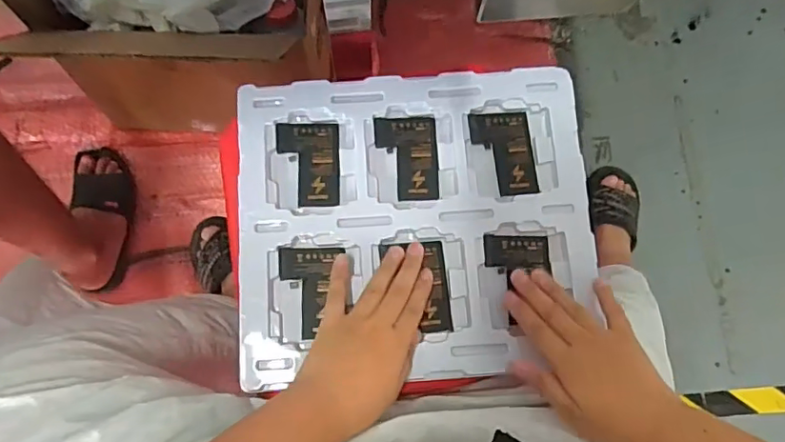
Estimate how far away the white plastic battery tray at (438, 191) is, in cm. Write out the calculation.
Edges: (237, 238), (594, 238)
True size ≈ 32.3 cm
Apparent size = 594 - 237 = 357 px
Focal length ≈ 550 px
Distance = focal length · true size / apparent size = 550 · 32.3 / 357 = 49.8 cm
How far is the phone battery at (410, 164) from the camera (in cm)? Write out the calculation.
Edges: (408, 117), (408, 201)
True size ≈ 7.9 cm
Apparent size = 201 - 117 = 84 px
Distance = focal length · true size / apparent size = 550 · 7.9 / 84 = 51.7 cm
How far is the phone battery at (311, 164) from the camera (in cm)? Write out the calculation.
Edges: (307, 123), (307, 207)
True size ≈ 7.8 cm
Apparent size = 207 - 123 = 84 px
Distance = focal length · true size / apparent size = 550 · 7.8 / 84 = 51.1 cm
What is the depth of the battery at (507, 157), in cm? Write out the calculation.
Edges: (495, 112), (510, 196)
True size ≈ 7.9 cm
Apparent size = √((510 - 495)² + (196 - 112)²) = 85 px
Distance = focal length · true size / apparent size = 550 · 7.9 / 85 = 51.1 cm
